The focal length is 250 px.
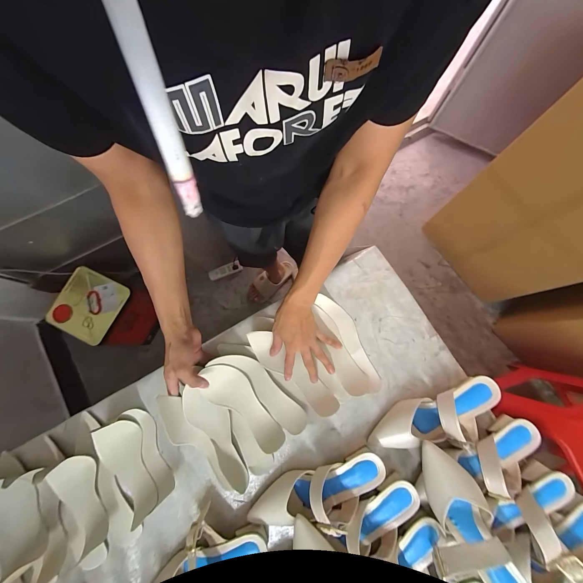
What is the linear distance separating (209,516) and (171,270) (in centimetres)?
44.5

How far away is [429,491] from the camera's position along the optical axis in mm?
419

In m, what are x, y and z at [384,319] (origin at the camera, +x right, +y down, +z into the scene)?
(0.198, 0.060, 0.531)

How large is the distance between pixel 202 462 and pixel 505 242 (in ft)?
4.555

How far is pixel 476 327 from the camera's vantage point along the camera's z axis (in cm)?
119.1

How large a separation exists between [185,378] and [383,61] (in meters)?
0.449

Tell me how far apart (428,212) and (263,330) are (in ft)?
4.094

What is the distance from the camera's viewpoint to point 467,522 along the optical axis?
1.332ft

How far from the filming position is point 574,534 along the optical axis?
41.7cm

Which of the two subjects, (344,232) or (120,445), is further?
(120,445)

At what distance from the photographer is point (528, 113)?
1.092m

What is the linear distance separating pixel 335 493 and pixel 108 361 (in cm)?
127.3

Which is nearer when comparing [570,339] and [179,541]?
[179,541]

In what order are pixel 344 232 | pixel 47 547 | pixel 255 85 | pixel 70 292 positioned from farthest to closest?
pixel 70 292 > pixel 47 547 > pixel 344 232 > pixel 255 85

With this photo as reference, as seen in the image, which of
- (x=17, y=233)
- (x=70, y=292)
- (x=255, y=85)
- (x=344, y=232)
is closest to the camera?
(x=255, y=85)

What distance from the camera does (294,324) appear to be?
0.449 meters

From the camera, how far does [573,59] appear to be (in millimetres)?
935

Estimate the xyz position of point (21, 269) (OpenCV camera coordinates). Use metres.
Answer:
(-0.870, -0.071, 0.804)

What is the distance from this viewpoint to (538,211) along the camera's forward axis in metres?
0.900

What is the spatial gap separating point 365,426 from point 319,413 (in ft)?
0.333

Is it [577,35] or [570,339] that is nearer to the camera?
[577,35]

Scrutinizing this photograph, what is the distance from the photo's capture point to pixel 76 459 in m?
0.451

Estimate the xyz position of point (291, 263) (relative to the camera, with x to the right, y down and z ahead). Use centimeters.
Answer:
(0.1, -14.0, 126.3)
